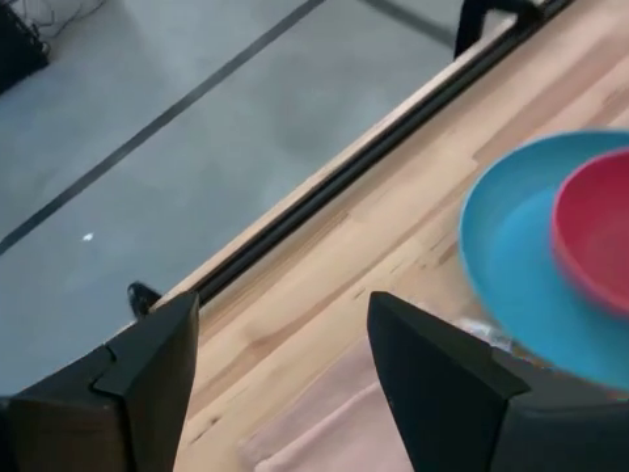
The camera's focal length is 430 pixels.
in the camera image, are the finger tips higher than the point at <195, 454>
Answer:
yes
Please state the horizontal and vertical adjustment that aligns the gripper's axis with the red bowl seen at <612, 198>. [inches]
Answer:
12.3 to the right, 1.5 down
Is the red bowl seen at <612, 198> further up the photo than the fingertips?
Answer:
yes
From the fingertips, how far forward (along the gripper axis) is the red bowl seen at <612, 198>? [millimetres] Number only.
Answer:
274
